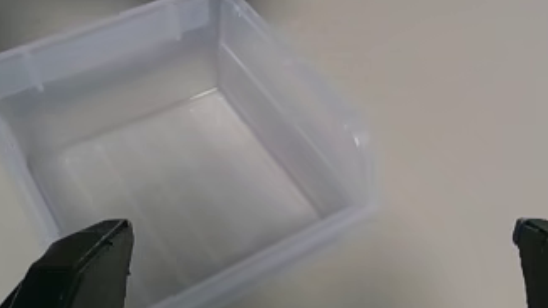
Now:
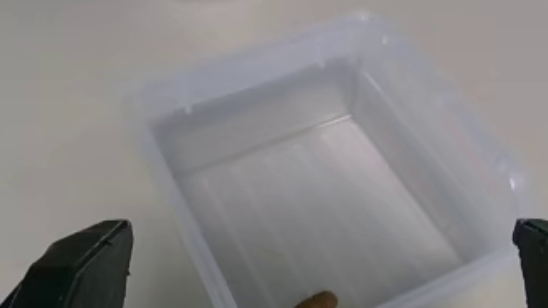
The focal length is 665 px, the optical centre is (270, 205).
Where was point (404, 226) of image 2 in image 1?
[265, 189]
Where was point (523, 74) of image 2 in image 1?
[381, 42]
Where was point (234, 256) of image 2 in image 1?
hidden
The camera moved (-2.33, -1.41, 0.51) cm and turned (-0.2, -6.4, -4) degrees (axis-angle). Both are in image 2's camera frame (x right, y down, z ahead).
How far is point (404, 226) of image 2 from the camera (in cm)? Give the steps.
Same point in image 1: (265, 189)
Lens distortion: small
Without the rotation = (265, 189) rotated by (0.2, 6.4, 4) degrees = (341, 189)
Disparity in x = 341 - 404 = -63 px
Pixels from centre = 341 - 270 = 71 px
Depth = (focal length * move right - pixels from centre * move ahead) / disparity = (665 * (-2.33) - 71 * 0.51) / (-63) = (-1549.45 - 36.21) / (-63) = -1585.66 / (-63) = 25.2 cm
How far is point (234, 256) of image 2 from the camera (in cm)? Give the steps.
Same point in image 1: hidden, so can't triangulate
Depth ~ 24.4 cm
